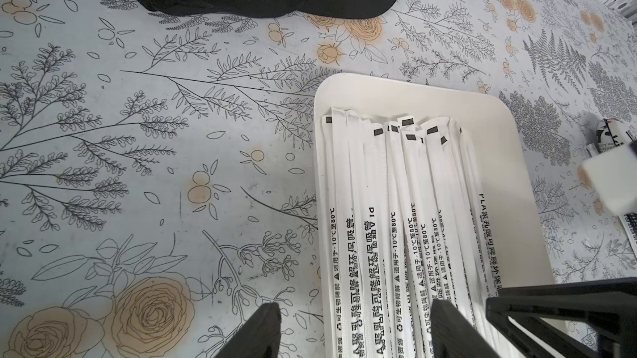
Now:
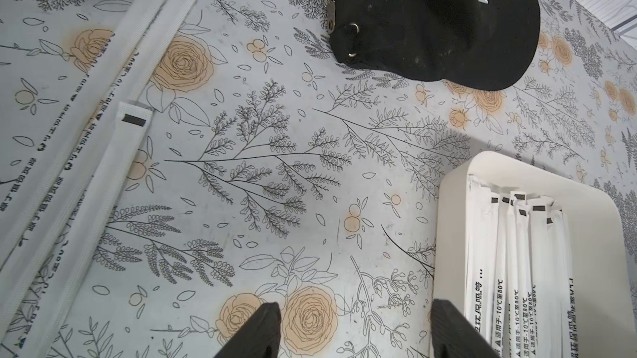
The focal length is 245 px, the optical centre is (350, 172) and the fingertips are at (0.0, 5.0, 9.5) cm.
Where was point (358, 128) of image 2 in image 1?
[193, 84]
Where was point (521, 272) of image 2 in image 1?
[415, 199]
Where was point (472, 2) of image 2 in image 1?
out of view
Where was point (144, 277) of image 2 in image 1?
out of view
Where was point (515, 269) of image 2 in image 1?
[408, 198]
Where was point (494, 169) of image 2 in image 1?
[366, 96]
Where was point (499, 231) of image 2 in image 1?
[387, 163]
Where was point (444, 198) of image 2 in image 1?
[316, 141]
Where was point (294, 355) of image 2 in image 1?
out of view
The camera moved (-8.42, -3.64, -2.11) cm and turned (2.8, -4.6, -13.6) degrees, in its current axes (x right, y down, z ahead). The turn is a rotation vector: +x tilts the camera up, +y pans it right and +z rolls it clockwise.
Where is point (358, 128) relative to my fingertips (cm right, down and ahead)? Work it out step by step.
Match in image 1: (193, 84)
Lens distortion: small
Corrected for the turn = (193, 84) rotated by (-2.8, 4.6, 13.6) degrees = (244, 71)
Shift in x = 244 - 358 = -114 px
Pixels from centre = 244 - 350 = -106 px
Depth = (focal length * move right - pixels from centre * move ahead) / shift = (245 * (-8.42) - (-106) * (-2.11)) / (-114) = (-2062.9 - 223.66) / (-114) = -2286.56 / (-114) = 20.1 cm
Right of the camera ≈ 0.7 cm
Down from the camera ≈ -3.4 cm
From the fingertips = (right, down, depth) - fingertips = (0.7, -3.4, 20.1) - (0.0, 5.0, 9.5) = (0.7, -8.4, 10.6) cm
If I closed now, would that point be between the fingertips? no
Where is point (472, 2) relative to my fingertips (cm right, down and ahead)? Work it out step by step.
Match in image 1: out of view, so can't triangulate
Depth ≈ 16.8 cm
Right of the camera ≈ 8.4 cm
Down from the camera ≈ -11.0 cm
From the fingertips = (right, down, depth) - fingertips = (8.4, -11.0, 16.8) - (0.0, 5.0, 9.5) = (8.4, -16.0, 7.3) cm
If I closed now, would that point be between the fingertips? no
